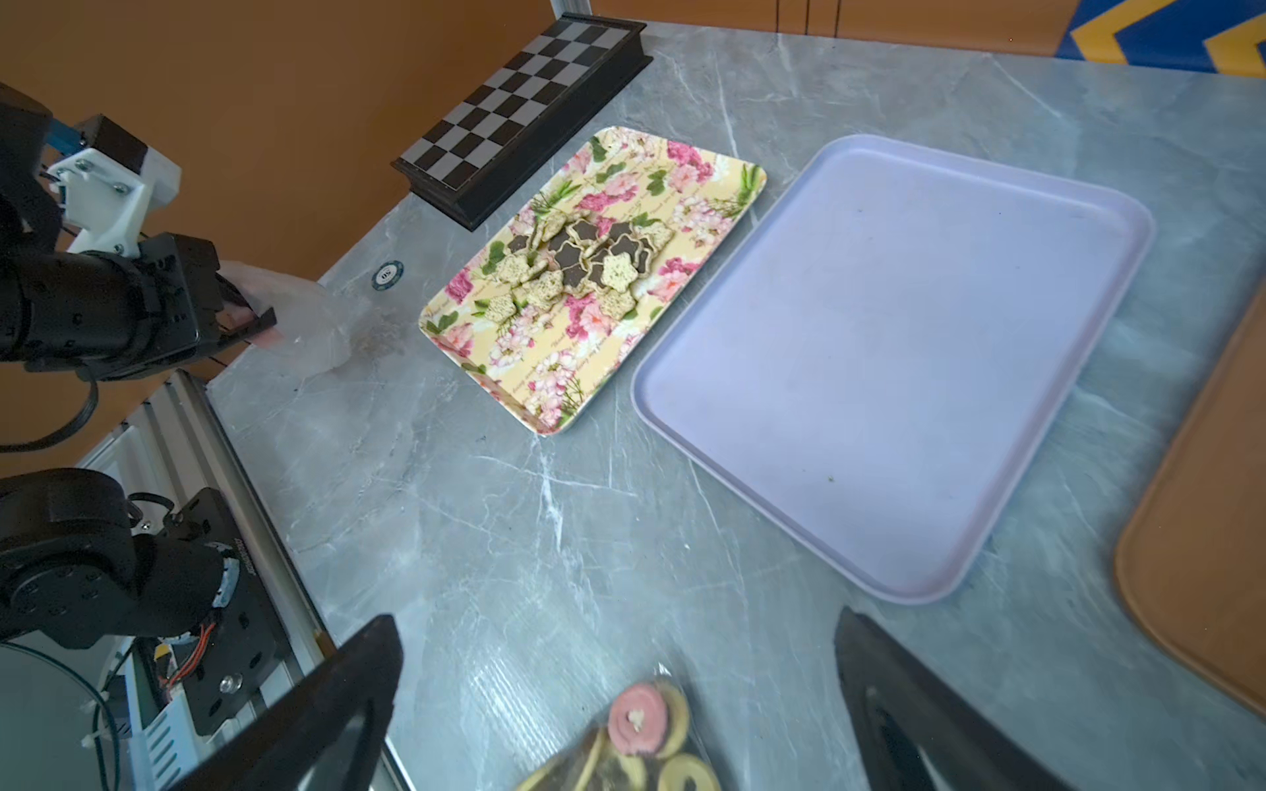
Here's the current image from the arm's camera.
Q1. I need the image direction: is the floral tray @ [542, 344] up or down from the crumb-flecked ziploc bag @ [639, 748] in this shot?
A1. Up.

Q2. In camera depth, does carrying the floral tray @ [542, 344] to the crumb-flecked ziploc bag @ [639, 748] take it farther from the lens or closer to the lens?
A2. Closer.

